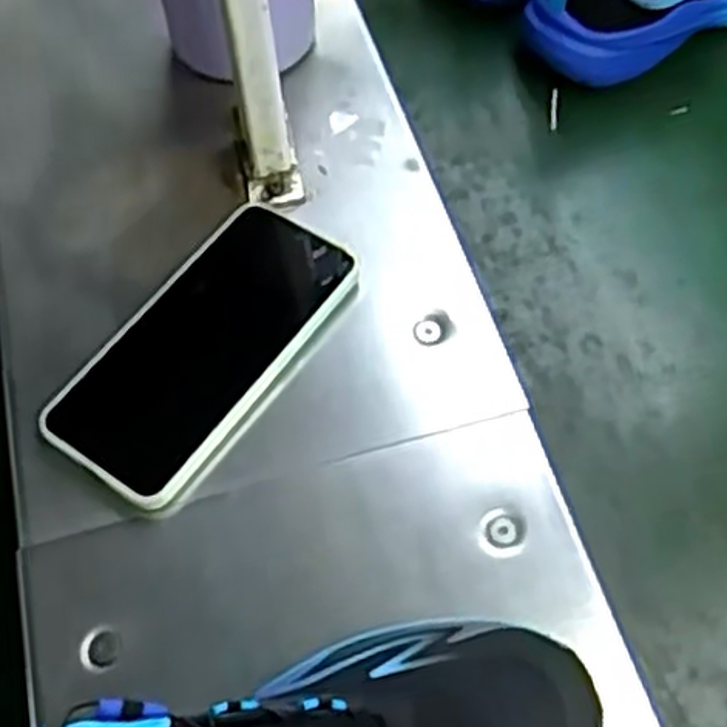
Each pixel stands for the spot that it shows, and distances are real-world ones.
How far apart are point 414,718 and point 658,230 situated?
31.9cm

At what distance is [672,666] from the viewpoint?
0.420 m

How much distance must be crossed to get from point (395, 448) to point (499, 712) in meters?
0.144

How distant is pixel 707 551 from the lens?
44.7 cm

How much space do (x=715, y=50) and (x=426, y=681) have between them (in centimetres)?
46.9

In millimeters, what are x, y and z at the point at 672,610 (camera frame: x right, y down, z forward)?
(135, 108, 432)

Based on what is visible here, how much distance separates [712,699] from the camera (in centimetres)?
41.2

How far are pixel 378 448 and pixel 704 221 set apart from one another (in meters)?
0.242

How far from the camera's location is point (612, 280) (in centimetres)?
52.6

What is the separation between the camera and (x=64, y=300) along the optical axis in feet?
1.662

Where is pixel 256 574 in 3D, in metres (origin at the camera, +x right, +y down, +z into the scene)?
(-0.046, 0.090, 0.430)

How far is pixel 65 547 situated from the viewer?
0.442m

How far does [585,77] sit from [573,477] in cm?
26.7

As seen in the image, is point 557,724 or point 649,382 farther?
point 649,382

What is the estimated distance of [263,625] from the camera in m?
0.420

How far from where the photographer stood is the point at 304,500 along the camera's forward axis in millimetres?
446

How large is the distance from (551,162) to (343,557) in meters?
0.275

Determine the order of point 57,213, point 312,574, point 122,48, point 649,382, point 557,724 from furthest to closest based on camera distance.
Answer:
1. point 122,48
2. point 57,213
3. point 649,382
4. point 312,574
5. point 557,724

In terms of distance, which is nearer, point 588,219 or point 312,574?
point 312,574

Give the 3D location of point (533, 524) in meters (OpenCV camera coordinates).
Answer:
(0.075, 0.071, 0.437)

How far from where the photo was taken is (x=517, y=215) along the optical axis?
552 mm

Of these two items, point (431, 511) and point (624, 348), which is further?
point (624, 348)

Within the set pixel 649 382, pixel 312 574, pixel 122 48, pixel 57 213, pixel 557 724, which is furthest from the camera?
pixel 122 48
